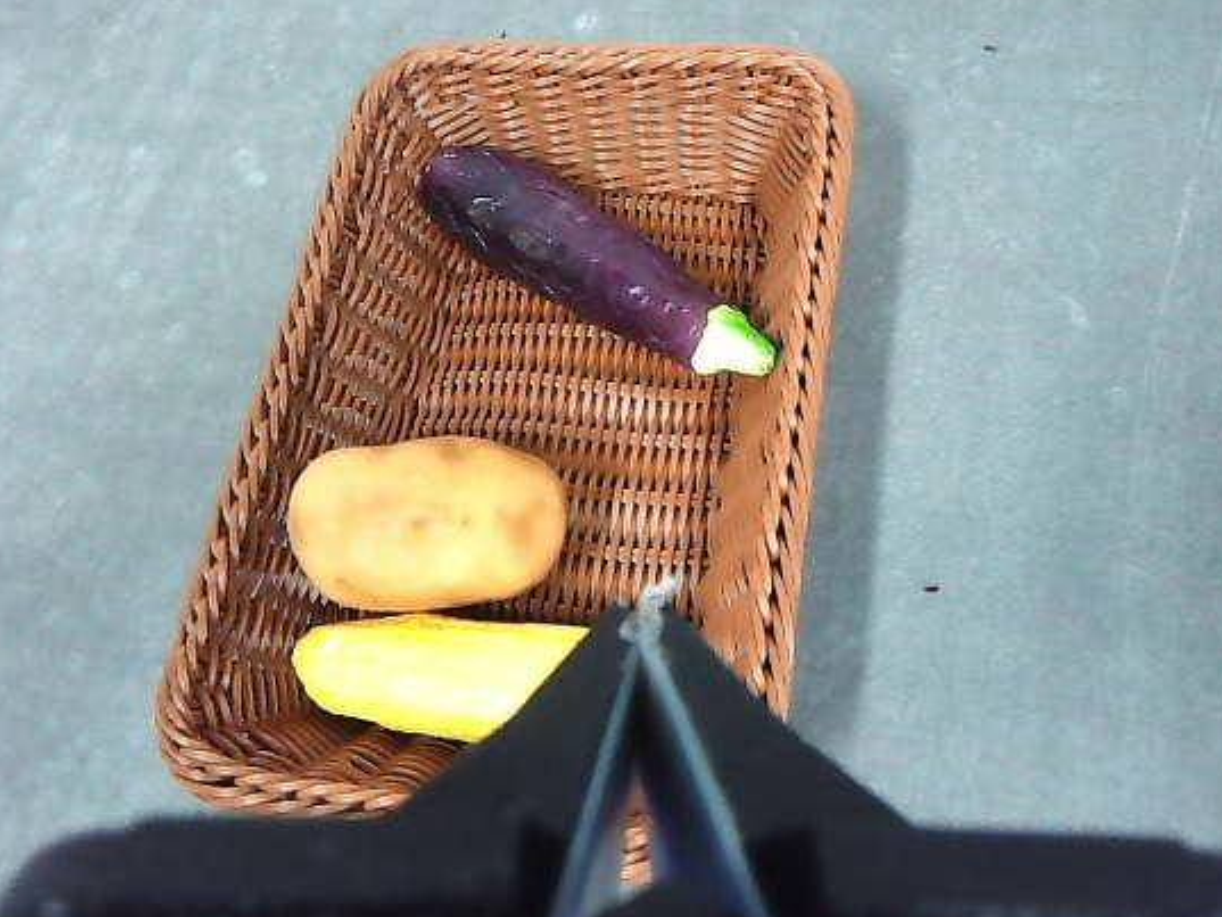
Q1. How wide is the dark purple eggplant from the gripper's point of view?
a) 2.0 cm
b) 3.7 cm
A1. b) 3.7 cm

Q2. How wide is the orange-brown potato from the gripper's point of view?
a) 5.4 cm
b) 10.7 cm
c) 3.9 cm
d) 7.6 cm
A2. a) 5.4 cm

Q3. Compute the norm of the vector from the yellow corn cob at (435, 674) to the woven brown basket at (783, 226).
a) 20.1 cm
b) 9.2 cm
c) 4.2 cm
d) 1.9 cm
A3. a) 20.1 cm

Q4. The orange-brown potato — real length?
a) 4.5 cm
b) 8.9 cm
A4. b) 8.9 cm

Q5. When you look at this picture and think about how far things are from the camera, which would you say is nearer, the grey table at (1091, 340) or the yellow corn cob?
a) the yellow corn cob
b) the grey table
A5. a) the yellow corn cob

